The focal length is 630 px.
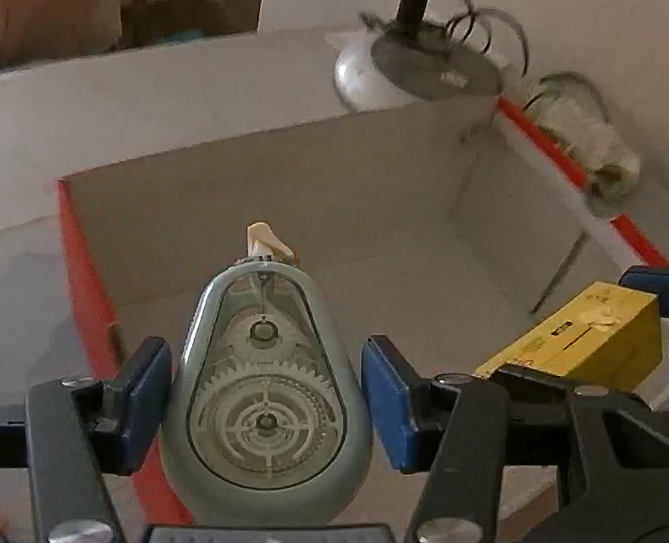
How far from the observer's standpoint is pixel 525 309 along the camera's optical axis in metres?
0.396

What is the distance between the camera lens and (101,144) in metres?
0.436

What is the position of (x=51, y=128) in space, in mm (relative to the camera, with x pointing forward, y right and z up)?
(433, -211, 105)

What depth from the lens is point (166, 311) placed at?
367mm

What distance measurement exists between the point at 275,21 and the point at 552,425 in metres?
0.943

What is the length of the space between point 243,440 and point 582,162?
1.413 feet

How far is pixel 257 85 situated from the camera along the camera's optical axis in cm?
53.1

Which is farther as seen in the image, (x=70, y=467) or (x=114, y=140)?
(x=114, y=140)

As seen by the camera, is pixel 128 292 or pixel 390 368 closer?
pixel 390 368

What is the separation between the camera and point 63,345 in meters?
0.323

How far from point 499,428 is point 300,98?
0.466 meters

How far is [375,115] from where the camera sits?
15.52 inches

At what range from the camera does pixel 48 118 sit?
1.442 ft

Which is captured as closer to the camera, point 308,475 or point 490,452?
point 490,452

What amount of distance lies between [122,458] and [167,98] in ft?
1.449

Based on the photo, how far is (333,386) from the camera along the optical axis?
13.1 cm

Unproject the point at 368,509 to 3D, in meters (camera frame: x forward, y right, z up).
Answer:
(0.283, 0.018, -0.112)

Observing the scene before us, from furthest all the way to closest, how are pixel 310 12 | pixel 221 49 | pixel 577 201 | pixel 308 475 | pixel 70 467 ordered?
1. pixel 310 12
2. pixel 221 49
3. pixel 577 201
4. pixel 308 475
5. pixel 70 467

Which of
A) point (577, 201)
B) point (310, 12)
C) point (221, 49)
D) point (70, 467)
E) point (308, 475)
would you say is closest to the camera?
point (70, 467)

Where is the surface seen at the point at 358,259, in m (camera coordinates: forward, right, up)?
(0.422, 0.016, 0.008)

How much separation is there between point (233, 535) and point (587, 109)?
67.3cm

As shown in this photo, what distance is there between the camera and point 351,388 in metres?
0.131

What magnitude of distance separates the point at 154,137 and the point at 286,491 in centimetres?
38.5
